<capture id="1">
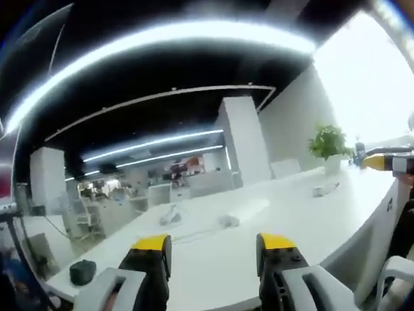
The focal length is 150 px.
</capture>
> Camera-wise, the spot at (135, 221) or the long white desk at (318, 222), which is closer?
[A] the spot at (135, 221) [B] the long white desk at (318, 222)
B
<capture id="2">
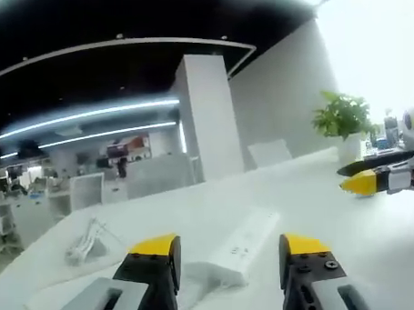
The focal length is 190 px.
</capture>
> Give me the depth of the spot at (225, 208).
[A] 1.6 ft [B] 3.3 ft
A
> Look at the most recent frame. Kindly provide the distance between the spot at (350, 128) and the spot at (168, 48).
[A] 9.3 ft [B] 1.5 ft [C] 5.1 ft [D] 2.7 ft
A
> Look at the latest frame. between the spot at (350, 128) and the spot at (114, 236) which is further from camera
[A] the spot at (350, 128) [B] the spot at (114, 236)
A
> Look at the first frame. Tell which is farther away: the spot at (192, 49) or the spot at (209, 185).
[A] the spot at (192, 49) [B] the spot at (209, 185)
A
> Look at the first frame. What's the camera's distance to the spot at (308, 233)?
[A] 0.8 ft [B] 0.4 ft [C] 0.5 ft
A
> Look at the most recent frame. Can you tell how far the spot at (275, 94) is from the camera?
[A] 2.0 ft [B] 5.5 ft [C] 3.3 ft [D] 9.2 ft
D
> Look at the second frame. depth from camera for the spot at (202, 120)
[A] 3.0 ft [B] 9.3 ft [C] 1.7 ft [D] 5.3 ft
B
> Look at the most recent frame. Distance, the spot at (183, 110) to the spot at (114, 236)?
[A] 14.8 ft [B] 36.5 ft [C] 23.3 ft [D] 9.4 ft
D
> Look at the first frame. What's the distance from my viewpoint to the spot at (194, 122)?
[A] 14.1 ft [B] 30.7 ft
A
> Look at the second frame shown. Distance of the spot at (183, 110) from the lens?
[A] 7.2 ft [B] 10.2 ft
B
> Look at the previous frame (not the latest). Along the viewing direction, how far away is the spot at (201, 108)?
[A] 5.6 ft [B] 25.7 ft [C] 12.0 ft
C
